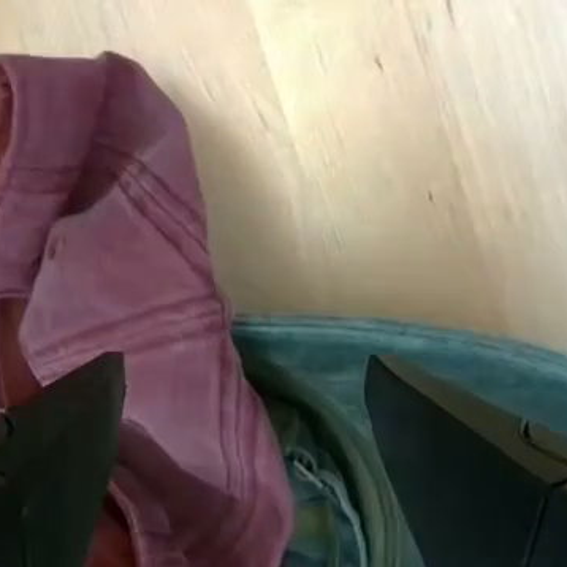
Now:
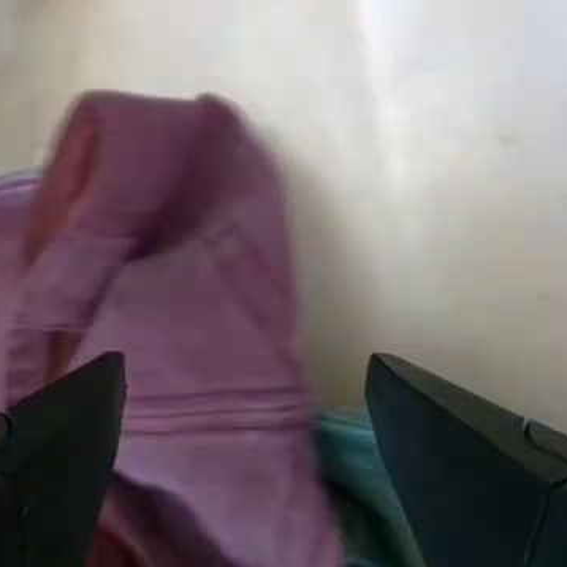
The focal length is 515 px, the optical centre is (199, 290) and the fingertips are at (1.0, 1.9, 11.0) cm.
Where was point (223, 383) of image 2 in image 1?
[149, 303]
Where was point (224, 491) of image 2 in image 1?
[165, 402]
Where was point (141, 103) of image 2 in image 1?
[43, 67]
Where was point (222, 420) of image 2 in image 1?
[153, 336]
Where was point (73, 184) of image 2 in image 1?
out of view
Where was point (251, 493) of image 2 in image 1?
[187, 398]
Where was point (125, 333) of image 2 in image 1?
[62, 281]
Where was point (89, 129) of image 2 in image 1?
[0, 92]
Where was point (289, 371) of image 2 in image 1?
[204, 282]
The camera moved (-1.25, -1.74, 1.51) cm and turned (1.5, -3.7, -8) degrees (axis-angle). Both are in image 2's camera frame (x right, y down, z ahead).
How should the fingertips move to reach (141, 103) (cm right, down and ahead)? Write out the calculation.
Same point in image 1: (43, 67)
Lens distortion: small
Corrected for the turn = (43, 67) rotated by (-1.5, 3.7, 8) degrees = (111, 69)
Parallax in y = 69 − 103 = -34 px
Pixels from centre = 69 − 290 = -221 px
Depth = (focal length × move down − pixels from centre × move ahead) ÷ parallax = (515 × (-1.74) − (-221) × 1.51) ÷ (-34) = (-896.1 − (-333.71)) ÷ (-34) = -562.39 ÷ (-34) = 16.5 cm
Right of the camera = (x − centre x) × depth ÷ focal length = (141 − 199) × 16.5 ÷ 515 = -1.9 cm
Down from the camera = (y − centre y) × depth ÷ focal length = (103 − 290) × 16.5 ÷ 515 = -6.0 cm
From the fingertips = (right, down, depth) − fingertips = (-1.9, -6.0, 16.5) − (1.0, 1.9, 11.0) = (-2.9, -7.9, 5.5) cm
Between the fingers? no
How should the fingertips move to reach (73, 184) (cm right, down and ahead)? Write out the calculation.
Same point in image 1: out of view, so can't triangulate
Estimated depth ≈ 16.5 cm
Right of the camera = (x − centre x) × depth ÷ focal length = (73 − 199) × 16.5 ÷ 515 = -4.0 cm
Down from the camera = (y − centre y) × depth ÷ focal length = (184 − 290) × 16.5 ÷ 515 = -3.4 cm
From the fingertips = (right, down, depth) − fingertips = (-4.0, -3.4, 16.5) − (1.0, 1.9, 11.0) = (-5.0, -5.3, 5.5) cm
Between the fingers? no
